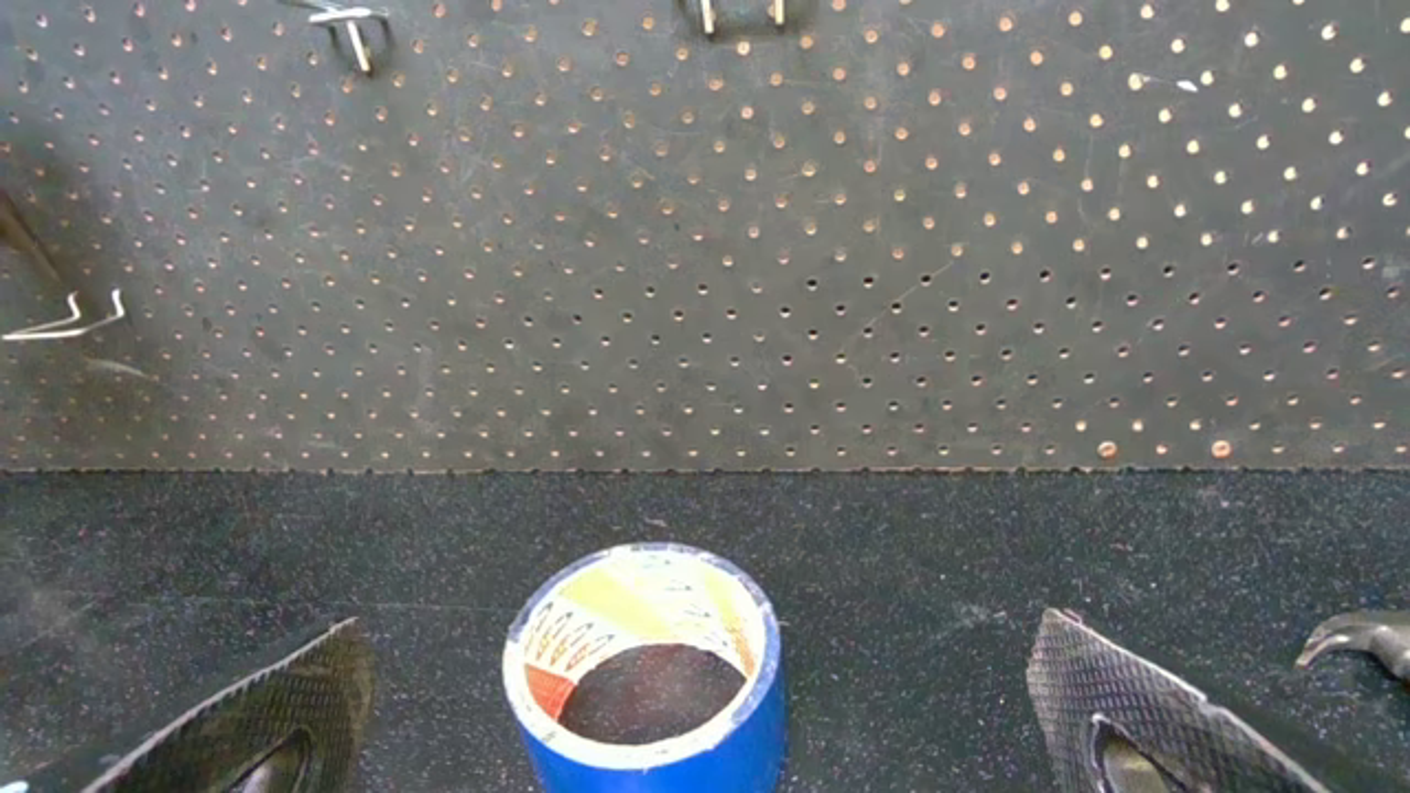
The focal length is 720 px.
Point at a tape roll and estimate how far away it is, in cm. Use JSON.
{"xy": [648, 595], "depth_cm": 27.6}
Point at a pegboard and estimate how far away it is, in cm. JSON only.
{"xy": [897, 232], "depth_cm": 32.4}
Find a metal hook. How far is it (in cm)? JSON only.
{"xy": [47, 331], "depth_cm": 40.9}
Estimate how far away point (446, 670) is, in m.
0.292
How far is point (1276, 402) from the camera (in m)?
0.335
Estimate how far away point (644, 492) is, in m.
0.383
